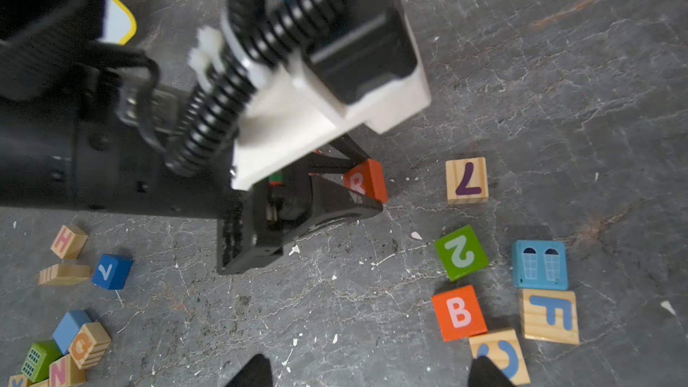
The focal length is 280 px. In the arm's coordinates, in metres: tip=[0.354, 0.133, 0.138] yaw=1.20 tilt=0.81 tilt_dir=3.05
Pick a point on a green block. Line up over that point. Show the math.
Green block: pixel (460, 250)
Spot straight below the gripper: (423, 331)
Error right in the picture ≈ 0.031 m
Error up in the picture ≈ 0.053 m
Picture right, in the arm's axes = (cos(yaw), sin(yaw)) = (cos(1.20), sin(1.20)) = (0.362, 0.932)
Picture up, in the arm's axes = (-sin(yaw), cos(yaw)) = (-0.932, 0.362)
Move = error right × picture right + error up × picture up = 0.031 × (0.362, 0.932) + 0.053 × (-0.932, 0.362) = (-0.038, 0.048) m
Goal = tip + move = (0.354, 0.133) + (-0.038, 0.048) = (0.316, 0.181) m
Length of the move = √((-0.038)² + 0.048²) = 0.061 m
Lined up before the move (within 0.02 m)? 0.061 ≥ 0.02, so no
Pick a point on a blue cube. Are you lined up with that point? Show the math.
Blue cube: pixel (538, 257)
Spot straight below the gripper: (423, 331)
Error right in the picture ≈ 0.080 m
Error up in the picture ≈ 0.046 m
Picture right, in the arm's axes = (cos(yaw), sin(yaw)) = (cos(1.20), sin(1.20)) = (0.362, 0.932)
Picture up, in the arm's axes = (-sin(yaw), cos(yaw)) = (-0.932, 0.362)
Move = error right × picture right + error up × picture up = 0.080 × (0.362, 0.932) + 0.046 × (-0.932, 0.362) = (-0.014, 0.091) m
Goal = tip + move = (0.354, 0.133) + (-0.014, 0.091) = (0.340, 0.224) m
Length of the move = √((-0.014)² + 0.091²) = 0.092 m
Lined up (within 0.02 m)? 0.092 ≥ 0.02, so no
